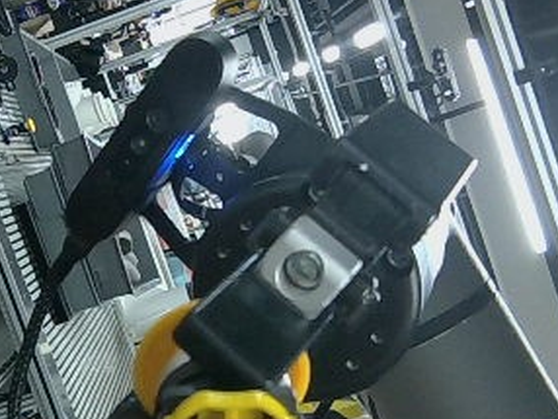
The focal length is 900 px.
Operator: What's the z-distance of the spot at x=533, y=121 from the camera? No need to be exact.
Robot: 1.46 metres.
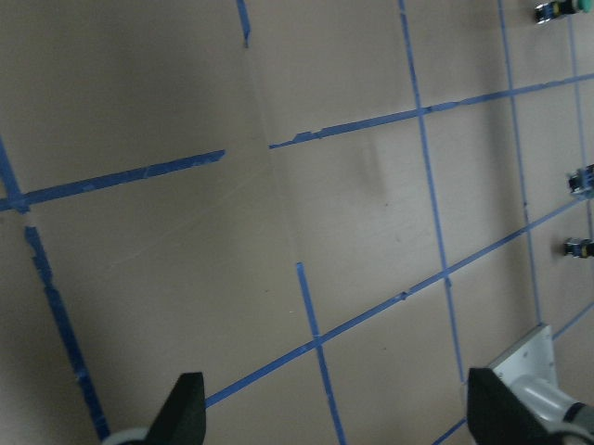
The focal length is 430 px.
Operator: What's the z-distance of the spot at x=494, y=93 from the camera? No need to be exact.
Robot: 0.69 metres.
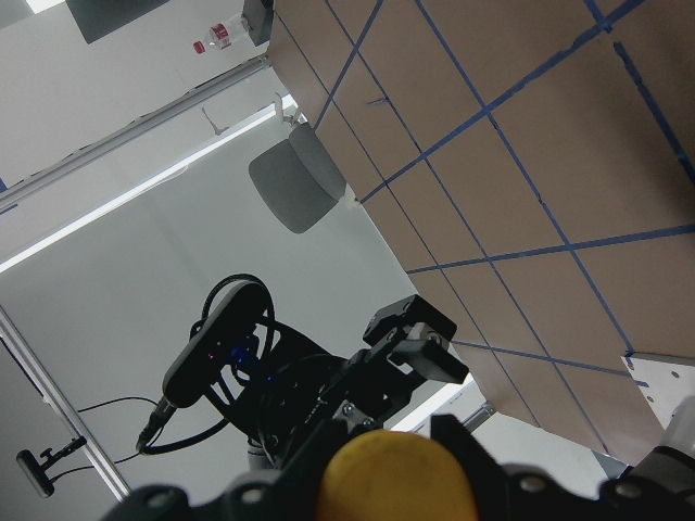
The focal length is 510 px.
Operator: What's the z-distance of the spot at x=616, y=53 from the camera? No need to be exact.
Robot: 0.51 metres.
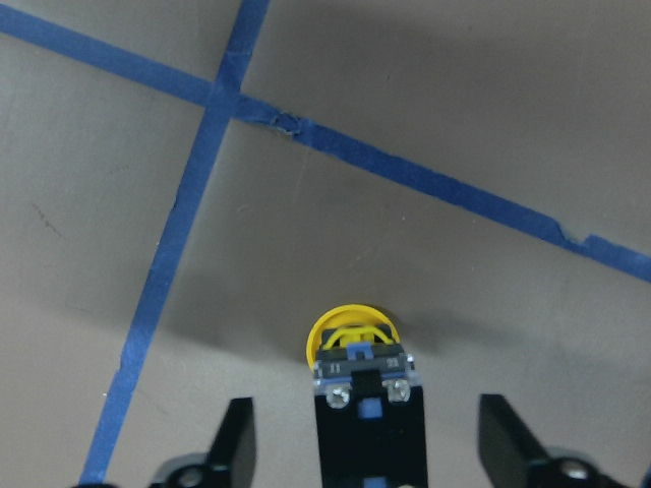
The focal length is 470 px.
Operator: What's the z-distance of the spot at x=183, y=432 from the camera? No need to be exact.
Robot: 0.20 metres.
